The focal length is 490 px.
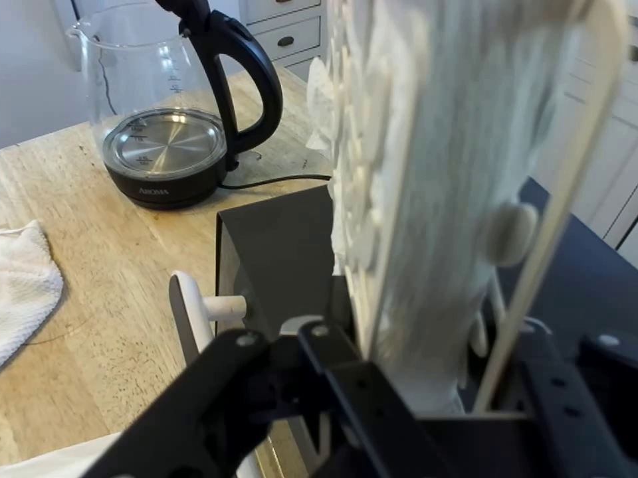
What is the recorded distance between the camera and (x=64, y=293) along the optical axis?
0.490m

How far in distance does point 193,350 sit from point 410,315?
134 mm

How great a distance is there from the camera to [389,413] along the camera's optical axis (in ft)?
0.290

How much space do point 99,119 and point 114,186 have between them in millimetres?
89

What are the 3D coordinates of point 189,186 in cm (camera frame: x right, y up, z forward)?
(-14.7, 5.9, 55.2)

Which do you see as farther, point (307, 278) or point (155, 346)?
point (155, 346)

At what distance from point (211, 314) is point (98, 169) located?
46.4 centimetres

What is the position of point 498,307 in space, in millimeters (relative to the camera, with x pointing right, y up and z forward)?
(49, -19, 133)

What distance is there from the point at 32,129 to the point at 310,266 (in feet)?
4.992

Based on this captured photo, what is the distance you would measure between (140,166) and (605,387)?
1.750ft

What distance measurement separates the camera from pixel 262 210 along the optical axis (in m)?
0.292

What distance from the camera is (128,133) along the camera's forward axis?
57.6 cm

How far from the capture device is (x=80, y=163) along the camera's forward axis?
0.633 metres

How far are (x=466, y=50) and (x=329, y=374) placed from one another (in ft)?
0.214

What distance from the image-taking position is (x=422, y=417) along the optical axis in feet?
0.320

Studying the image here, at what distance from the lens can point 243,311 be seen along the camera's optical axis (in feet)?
0.843

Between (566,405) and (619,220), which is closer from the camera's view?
(566,405)

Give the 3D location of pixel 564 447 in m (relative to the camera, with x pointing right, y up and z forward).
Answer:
(0.039, -0.034, 0.079)

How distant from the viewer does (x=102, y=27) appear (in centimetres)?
48.3

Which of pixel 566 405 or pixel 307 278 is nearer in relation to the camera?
pixel 566 405

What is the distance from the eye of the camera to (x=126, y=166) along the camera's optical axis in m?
0.551

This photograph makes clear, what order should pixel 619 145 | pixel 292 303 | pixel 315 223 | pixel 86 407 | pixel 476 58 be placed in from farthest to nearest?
pixel 619 145
pixel 86 407
pixel 315 223
pixel 292 303
pixel 476 58

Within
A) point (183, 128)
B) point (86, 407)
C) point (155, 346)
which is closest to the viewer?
point (86, 407)
